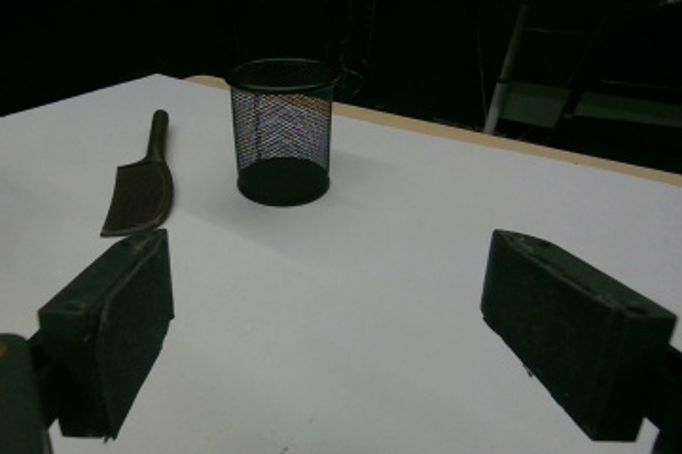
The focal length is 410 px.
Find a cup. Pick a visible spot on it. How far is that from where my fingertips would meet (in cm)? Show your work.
Where the fingertips would meet: pixel (323, 250), depth: about 11.2 cm
Cup: pixel (281, 87), depth: about 28.5 cm
Forward = object depth - fingertip depth = 28.5 - 11.2 = 17.3 cm
Right of the fingertips: about -1.6 cm
Down from the fingertips: about -10.2 cm
Distance = sqrt(forward^2 + right^2 + down^2) = sqrt(17.3^2 + (-1.6)^2 + (-10.2)^2) = 20.1 cm
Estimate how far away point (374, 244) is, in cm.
30.2
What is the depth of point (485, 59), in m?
1.61
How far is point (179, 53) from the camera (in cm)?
158.2
